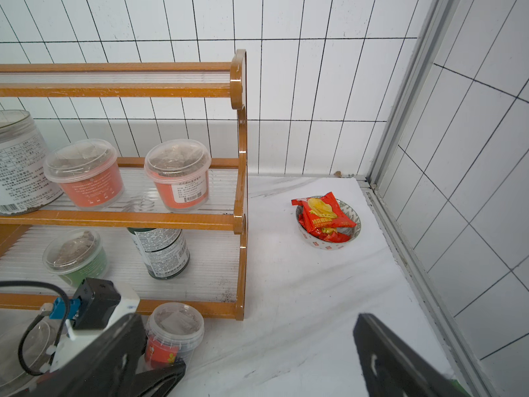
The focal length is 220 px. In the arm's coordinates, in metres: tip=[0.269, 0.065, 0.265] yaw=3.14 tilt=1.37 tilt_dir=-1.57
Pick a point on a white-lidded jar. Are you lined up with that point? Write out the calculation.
White-lidded jar: pixel (179, 160)
Where the gripper would land, going straight down: below the picture
Offset right in the picture ≈ -0.085 m
Offset up in the picture ≈ 0.190 m
Picture right, in the arm's axes = (cos(yaw), sin(yaw)) = (cos(3.14), sin(3.14)) = (-1.000, 0.002)
Picture up, in the arm's axes = (-sin(yaw), cos(yaw)) = (-0.002, -1.000)
Move = offset right × picture right + offset up × picture up = -0.085 × (-1.000, 0.002) + 0.190 × (-0.002, -1.000) = (0.085, -0.190) m
Target = tip + move = (0.269, 0.065) + (0.085, -0.190) = (0.354, -0.125) m
Distance to move = √(0.085² + (-0.190)²) = 0.208 m
Lined up (within 0.02 m)? 0.208 ≥ 0.02, so no
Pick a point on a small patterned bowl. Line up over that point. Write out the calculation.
Small patterned bowl: pixel (318, 243)
Where the gripper would land, going straight down: below the picture
Offset right in the picture ≈ 0.119 m
Offset up in the picture ≈ 0.221 m
Picture right, in the arm's axes = (cos(yaw), sin(yaw)) = (cos(3.14), sin(3.14)) = (-1.000, 0.002)
Picture up, in the arm's axes = (-sin(yaw), cos(yaw)) = (-0.002, -1.000)
Move = offset right × picture right + offset up × picture up = 0.119 × (-1.000, 0.002) + 0.221 × (-0.002, -1.000) = (-0.119, -0.221) m
Target = tip + move = (0.269, 0.065) + (-0.119, -0.221) = (0.150, -0.156) m
Distance to move = √((-0.119)² + (-0.221)²) = 0.251 m
Lined up to begin with (within 0.02 m)? 0.251 ≥ 0.02, so no
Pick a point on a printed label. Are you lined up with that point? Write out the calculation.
Printed label: pixel (3, 170)
Where the gripper would land, going straight down: below the picture
Offset right in the picture ≈ -0.281 m
Offset up in the picture ≈ 0.172 m
Picture right, in the arm's axes = (cos(yaw), sin(yaw)) = (cos(3.14), sin(3.14)) = (-1.000, 0.002)
Picture up, in the arm's axes = (-sin(yaw), cos(yaw)) = (-0.002, -1.000)
Move = offset right × picture right + offset up × picture up = -0.281 × (-1.000, 0.002) + 0.172 × (-0.002, -1.000) = (0.281, -0.173) m
Target = tip + move = (0.269, 0.065) + (0.281, -0.173) = (0.550, -0.108) m
Distance to move = √(0.281² + (-0.173)²) = 0.330 m
Lined up (within 0.02 m)? 0.330 ≥ 0.02, so no
